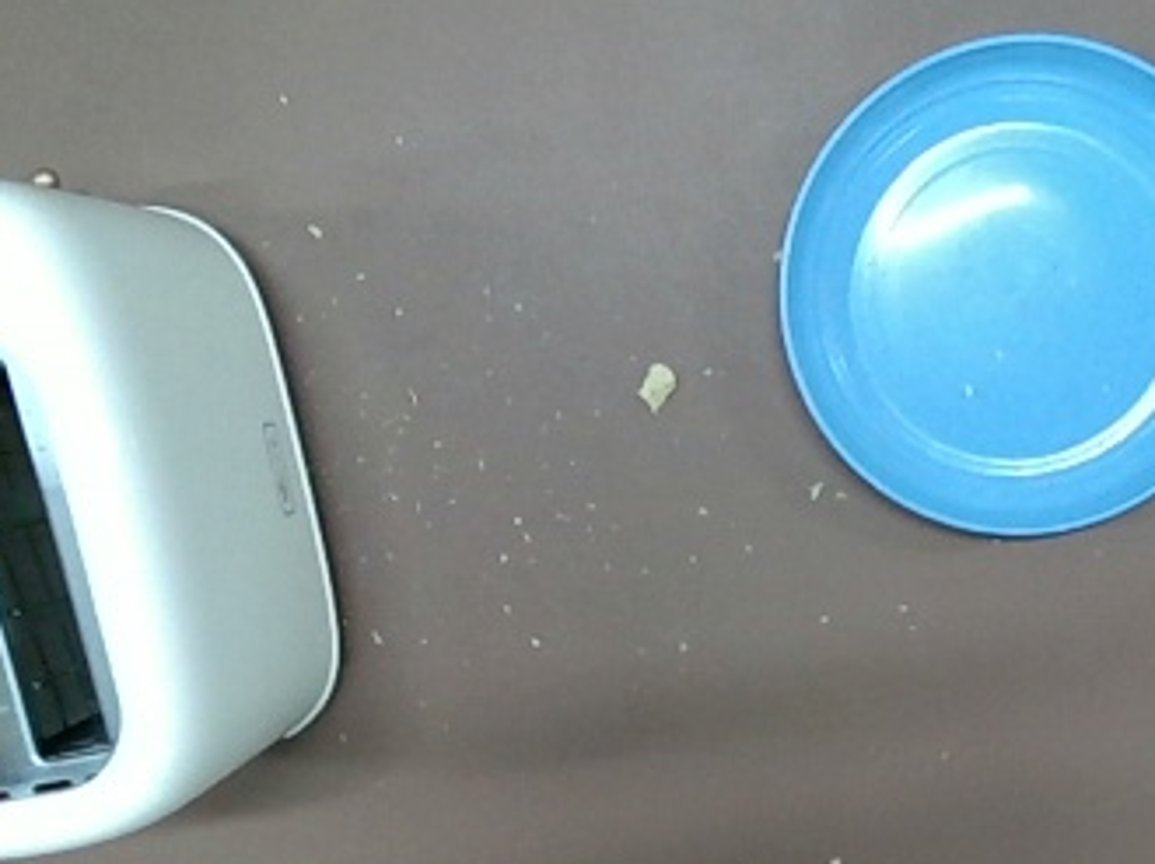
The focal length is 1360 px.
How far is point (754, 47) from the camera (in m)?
0.558
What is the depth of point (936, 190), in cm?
55.7
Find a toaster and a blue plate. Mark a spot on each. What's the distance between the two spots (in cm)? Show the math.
Toaster: at (61, 348), depth ≈ 42.3 cm
Blue plate: at (1027, 257), depth ≈ 56.2 cm
Offset across the image ≈ 33.7 cm
Depth offset = 56.2 - 42.3 = 13.9 cm
Total distance = √(offset across the image² + depth offset²) = √(33.7² + 13.9²) = 36.5 cm
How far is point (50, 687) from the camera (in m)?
0.450
